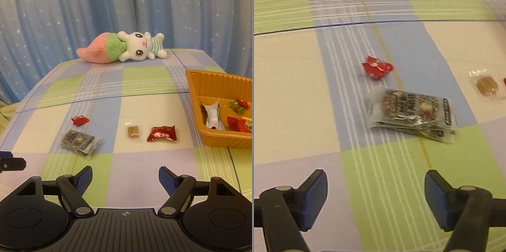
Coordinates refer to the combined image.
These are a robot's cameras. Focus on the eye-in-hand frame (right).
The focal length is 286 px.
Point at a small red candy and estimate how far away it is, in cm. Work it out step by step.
Position in the image: (376, 66)
Opposite edges: (362, 63), (388, 74)
Size in pixels = sqrt((388 - 362)**2 + (74 - 63)**2) = 28 px
Actual size ~ 3.1 cm
Depth = focal length * actual size / size in pixels = 286 * 3.1 / 28 = 31.7 cm
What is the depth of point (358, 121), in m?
0.271
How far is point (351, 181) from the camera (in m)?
0.234
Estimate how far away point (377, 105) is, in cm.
26.2
